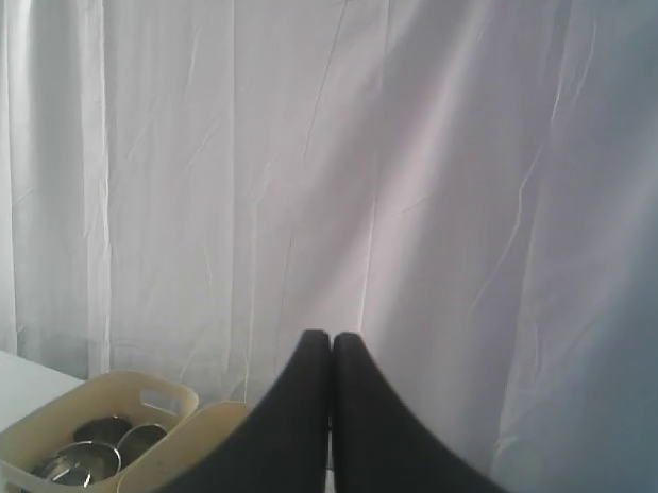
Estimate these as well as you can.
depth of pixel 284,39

79.3 centimetres

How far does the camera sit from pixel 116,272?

105.1 centimetres

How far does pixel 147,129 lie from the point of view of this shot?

92.9 centimetres

